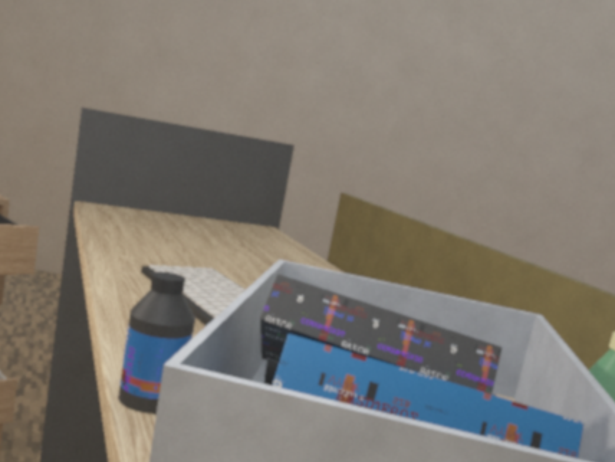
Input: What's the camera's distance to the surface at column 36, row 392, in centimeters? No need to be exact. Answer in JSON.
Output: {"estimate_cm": 239}
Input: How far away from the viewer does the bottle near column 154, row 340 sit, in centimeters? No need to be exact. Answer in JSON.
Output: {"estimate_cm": 59}
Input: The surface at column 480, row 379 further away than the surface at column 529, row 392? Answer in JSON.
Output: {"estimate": false}
